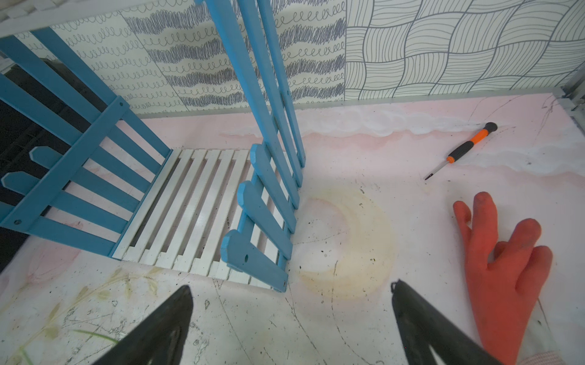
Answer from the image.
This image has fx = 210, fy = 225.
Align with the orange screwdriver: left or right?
right
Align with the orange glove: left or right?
right
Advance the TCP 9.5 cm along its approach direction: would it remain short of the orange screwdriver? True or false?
true
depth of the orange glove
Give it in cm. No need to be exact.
21 cm
